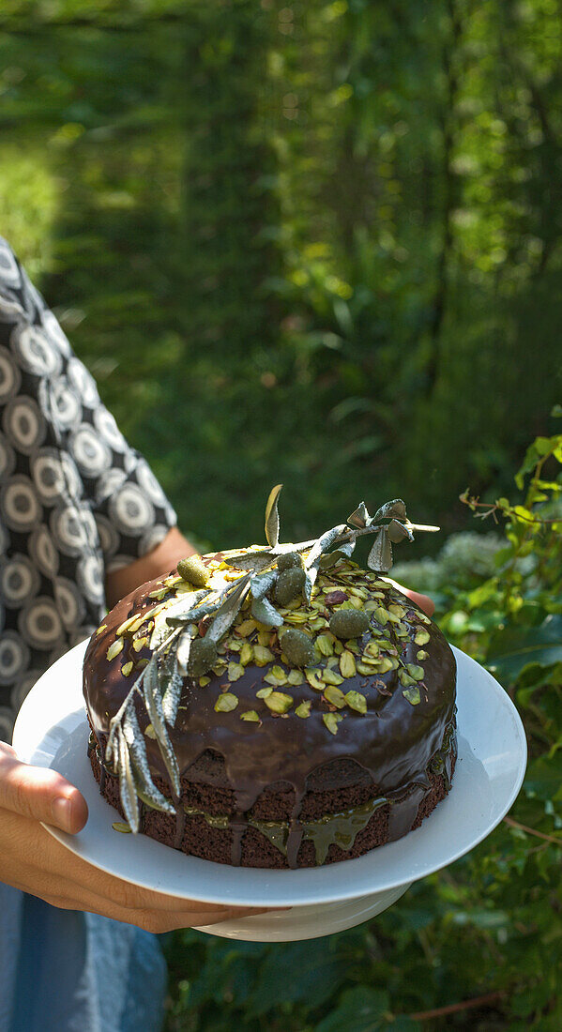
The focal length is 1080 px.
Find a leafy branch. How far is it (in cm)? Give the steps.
Pixel: (222, 617)
Edge pixels: (108, 760), (393, 499)
Size in the image = √((393 - 108)² + (760 - 499)²) = 386 px
Real size ≈ 20.5 cm
Distance from the camera = focal length × real size / size in the image = 1080 × 20.5 / 386 = 57.4 cm
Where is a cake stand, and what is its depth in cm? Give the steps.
Pixel: (306, 886)
Edge pixels: (47, 827), (500, 819)
Size in the image = √((500 - 47)² + (827 - 819)²) = 453 px
Real size ≈ 24.4 cm
Distance from the camera = focal length × real size / size in the image = 1080 × 24.4 / 453 = 58.2 cm
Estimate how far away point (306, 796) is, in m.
0.575
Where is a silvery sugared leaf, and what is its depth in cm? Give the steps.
Pixel: (159, 721)
Edge pixels: (153, 656), (176, 795)
Size in the image = √((176 - 153)² + (795 - 656)²) = 141 px
Real size ≈ 7.2 cm
Distance from the camera = focal length × real size / size in the image = 1080 × 7.2 / 141 = 55.1 cm
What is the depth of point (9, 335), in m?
0.781
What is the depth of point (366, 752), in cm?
57.1
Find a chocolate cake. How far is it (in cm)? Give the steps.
Pixel: (272, 704)
Edge pixels: (93, 732), (455, 673)
Size in the image = √((455 - 93)² + (732 - 673)²) = 367 px
Real size ≈ 19.7 cm
Distance from the camera = focal length × real size / size in the image = 1080 × 19.7 / 367 = 58.0 cm
